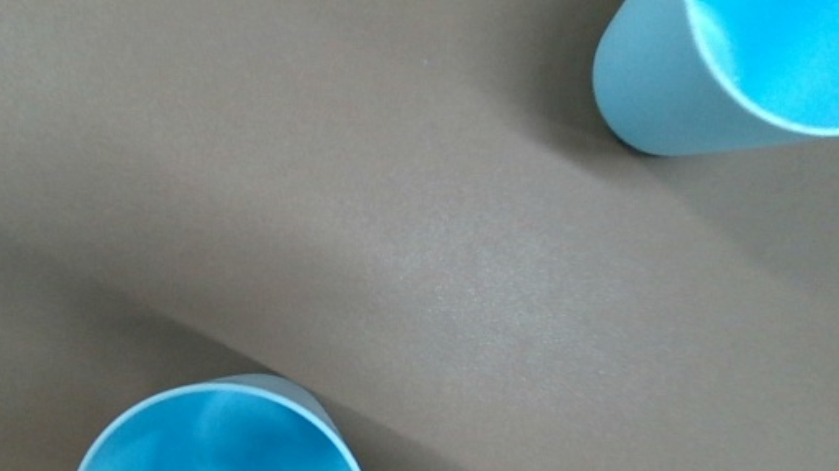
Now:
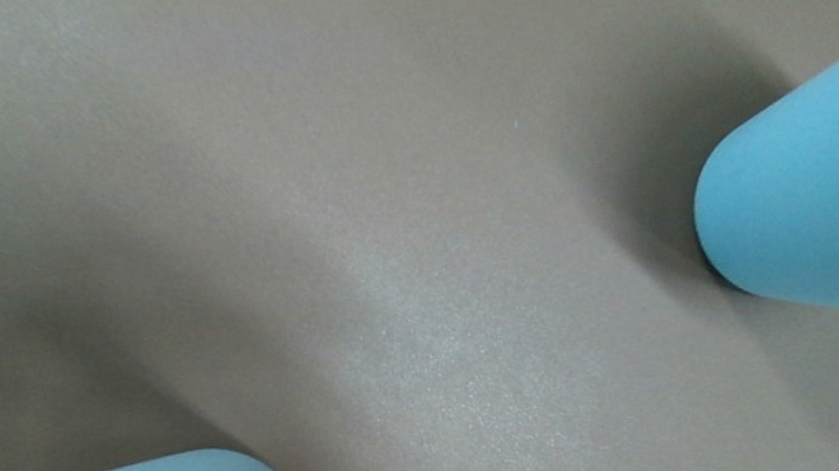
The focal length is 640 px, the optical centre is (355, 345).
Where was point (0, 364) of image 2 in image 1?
[66, 357]
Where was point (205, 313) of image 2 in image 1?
[211, 281]
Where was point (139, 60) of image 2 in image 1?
[108, 90]
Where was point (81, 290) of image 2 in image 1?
[112, 285]
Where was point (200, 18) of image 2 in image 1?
[147, 43]
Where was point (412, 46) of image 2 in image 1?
[324, 19]
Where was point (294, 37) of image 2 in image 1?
[225, 38]
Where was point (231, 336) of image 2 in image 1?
[236, 294]
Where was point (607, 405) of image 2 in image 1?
[557, 279]
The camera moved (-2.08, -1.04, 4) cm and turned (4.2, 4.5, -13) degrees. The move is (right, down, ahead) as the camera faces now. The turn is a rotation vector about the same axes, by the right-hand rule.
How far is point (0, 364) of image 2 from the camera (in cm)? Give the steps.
Same point in image 1: (66, 357)
Lens distortion: small
With the camera's turn undone = (66, 357) rotated by (-4.2, -4.5, 13) degrees = (3, 331)
Disparity in y = 331 − 364 = -33 px
Pixels from centre = 331 − 345 = -14 px
Depth = (focal length × move down − pixels from centre × move ahead) ÷ disparity = (640 × (-1.04) − (-14) × 4) ÷ (-33) = (-665.6 − (-56)) ÷ (-33) = -609.6 ÷ (-33) = 18.5 cm
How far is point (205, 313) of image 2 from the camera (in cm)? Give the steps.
Same point in image 1: (211, 281)
Lens distortion: small
With the camera's turn undone = (211, 281) rotated by (-4.2, -4.5, 13) degrees = (172, 290)
Disparity in x = 172 − 205 = -33 px
Pixels from centre = 172 − 355 = -183 px
Depth = (focal length × move right − pixels from centre × move ahead) ÷ disparity = (640 × (-2.08) − (-183) × 4) ÷ (-33) = (-1331.2 − (-732)) ÷ (-33) = -599.2 ÷ (-33) = 18.2 cm
